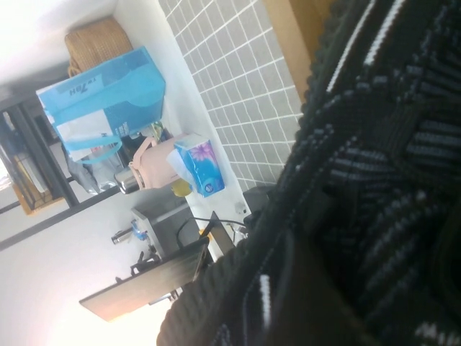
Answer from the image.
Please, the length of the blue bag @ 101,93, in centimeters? Roughly 29.9 centimeters at its longest.
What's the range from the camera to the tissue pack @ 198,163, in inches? That's 40.6 inches.
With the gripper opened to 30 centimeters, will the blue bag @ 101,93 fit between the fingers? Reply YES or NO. YES
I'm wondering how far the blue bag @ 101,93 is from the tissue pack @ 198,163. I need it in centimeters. Around 31.4 centimeters, point to point.
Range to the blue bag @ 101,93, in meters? Around 1.100 meters.
